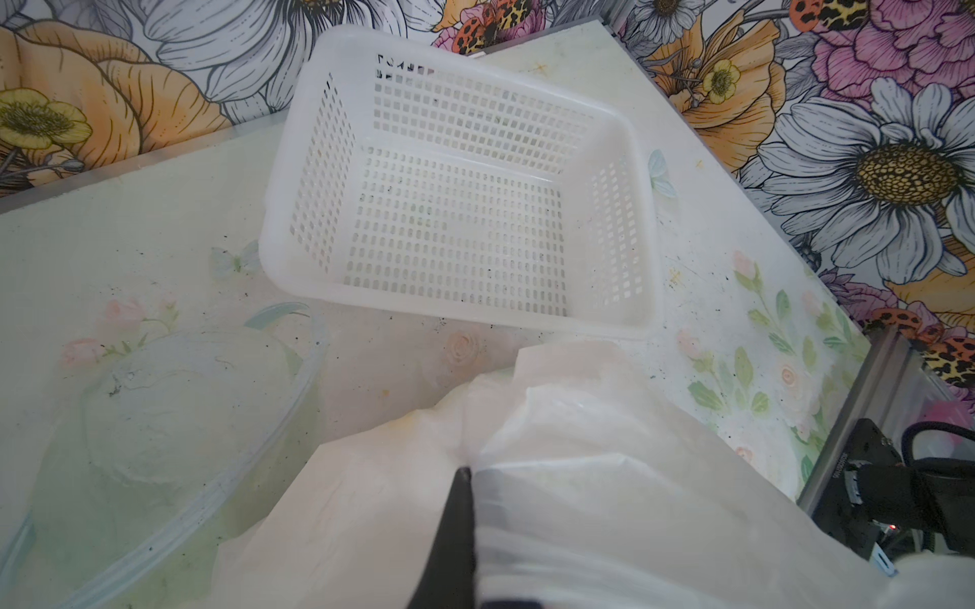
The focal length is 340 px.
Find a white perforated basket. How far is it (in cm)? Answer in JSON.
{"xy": [462, 199], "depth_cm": 42.5}
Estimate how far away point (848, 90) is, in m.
0.502
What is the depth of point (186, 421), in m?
0.287
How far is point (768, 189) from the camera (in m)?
0.634
